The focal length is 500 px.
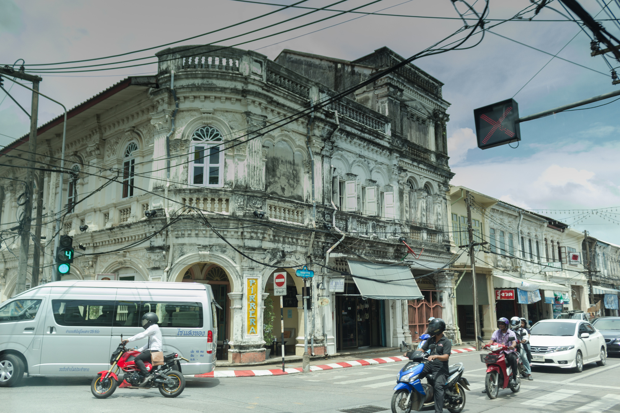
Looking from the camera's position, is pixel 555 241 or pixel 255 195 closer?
pixel 255 195

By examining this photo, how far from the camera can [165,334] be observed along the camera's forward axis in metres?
11.8

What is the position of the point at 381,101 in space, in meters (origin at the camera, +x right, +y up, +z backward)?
(3.54, 5.18, -24.53)

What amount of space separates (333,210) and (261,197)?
3.81 meters

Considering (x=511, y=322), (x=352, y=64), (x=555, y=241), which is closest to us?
(x=511, y=322)

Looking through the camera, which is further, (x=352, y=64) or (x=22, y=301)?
(x=352, y=64)

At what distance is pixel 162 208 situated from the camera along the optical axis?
16.3 meters

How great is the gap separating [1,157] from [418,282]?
22664 mm

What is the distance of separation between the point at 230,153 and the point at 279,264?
4.19 m

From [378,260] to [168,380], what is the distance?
13228mm

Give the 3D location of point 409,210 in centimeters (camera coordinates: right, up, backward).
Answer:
(497, -18, -2481)

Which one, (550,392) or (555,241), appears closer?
(550,392)

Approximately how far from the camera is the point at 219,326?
1844 centimetres

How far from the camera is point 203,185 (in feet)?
55.1

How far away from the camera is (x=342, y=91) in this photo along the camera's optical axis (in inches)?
959

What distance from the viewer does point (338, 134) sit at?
68.7 feet

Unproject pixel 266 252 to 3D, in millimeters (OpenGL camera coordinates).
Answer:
(-1494, -1560, -16969)

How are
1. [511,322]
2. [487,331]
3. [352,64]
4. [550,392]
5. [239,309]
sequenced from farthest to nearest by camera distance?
[487,331]
[352,64]
[239,309]
[511,322]
[550,392]

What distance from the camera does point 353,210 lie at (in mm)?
20891

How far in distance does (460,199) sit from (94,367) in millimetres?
22922

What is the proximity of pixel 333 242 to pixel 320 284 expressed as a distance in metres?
1.78

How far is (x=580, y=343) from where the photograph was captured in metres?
14.4

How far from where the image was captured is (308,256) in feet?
60.7
